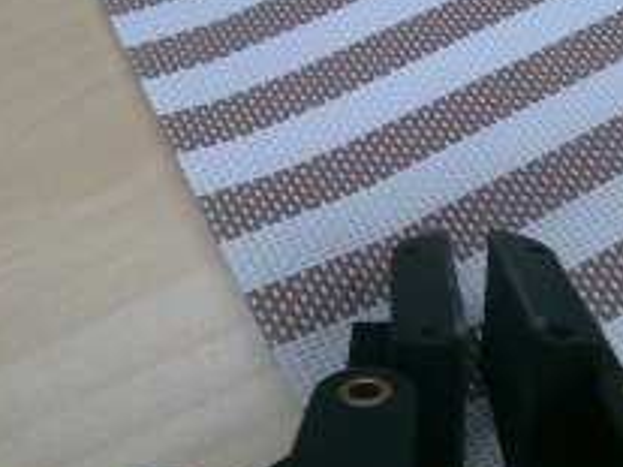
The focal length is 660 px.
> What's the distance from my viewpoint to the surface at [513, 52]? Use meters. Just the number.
0.136
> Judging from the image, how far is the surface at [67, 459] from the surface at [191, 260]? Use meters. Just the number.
0.039
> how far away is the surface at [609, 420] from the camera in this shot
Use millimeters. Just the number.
61
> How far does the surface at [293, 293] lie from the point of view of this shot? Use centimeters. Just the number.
12.0
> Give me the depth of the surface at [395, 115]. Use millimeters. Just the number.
135
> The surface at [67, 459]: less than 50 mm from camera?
nope
